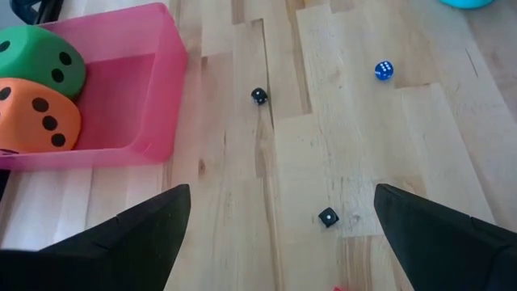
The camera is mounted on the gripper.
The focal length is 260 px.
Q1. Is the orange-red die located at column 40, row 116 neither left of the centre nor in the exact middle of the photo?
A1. no

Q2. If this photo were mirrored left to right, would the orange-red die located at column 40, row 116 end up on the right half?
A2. yes

